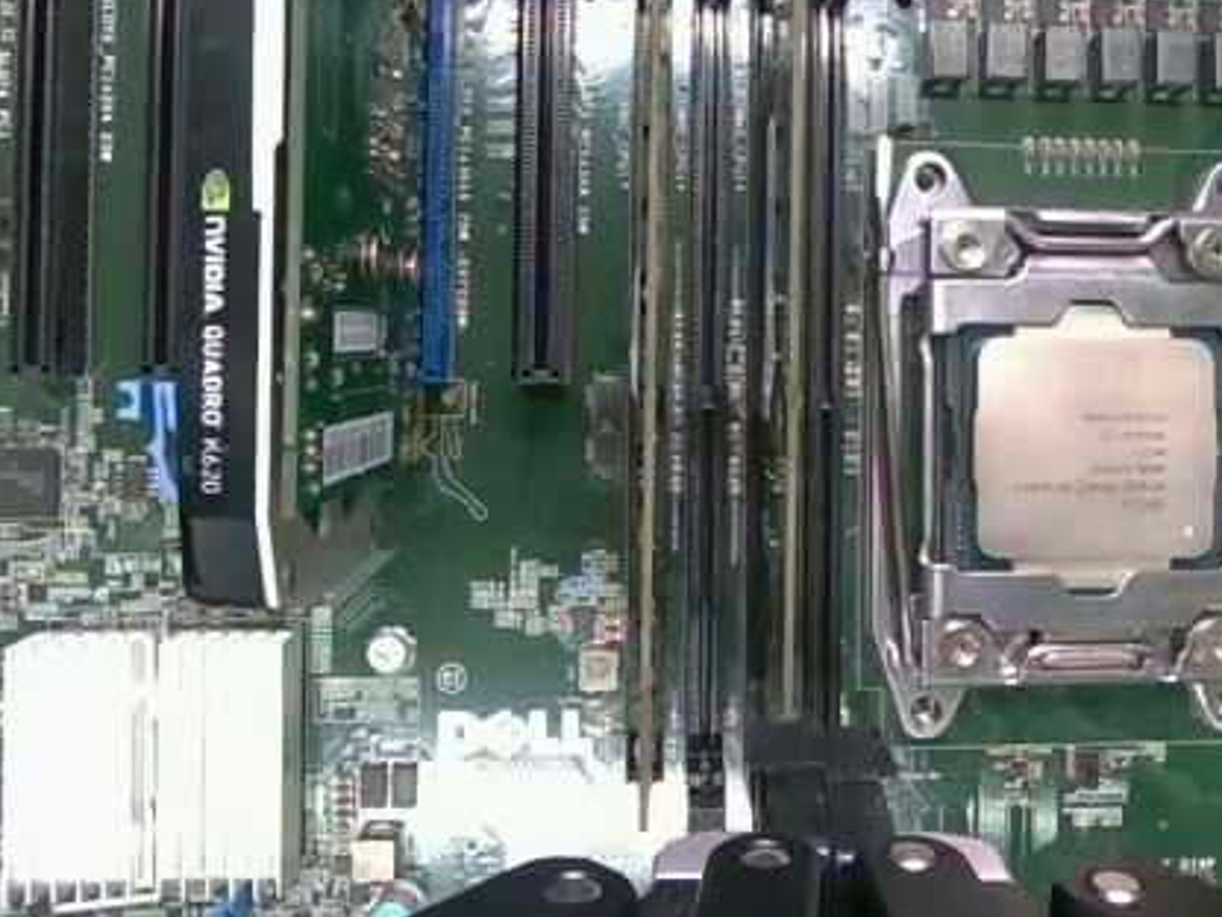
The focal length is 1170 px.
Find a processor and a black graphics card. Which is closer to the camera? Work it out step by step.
Processor: pixel (1091, 442), depth: about 20.2 cm
Black graphics card: pixel (227, 198), depth: about 13.1 cm
Depths: 13.1 < 20.2
Answer: black graphics card
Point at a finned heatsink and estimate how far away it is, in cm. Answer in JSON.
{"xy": [142, 753], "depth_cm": 18.6}
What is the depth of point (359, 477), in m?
0.154
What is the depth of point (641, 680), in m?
0.196
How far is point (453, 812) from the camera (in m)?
0.199
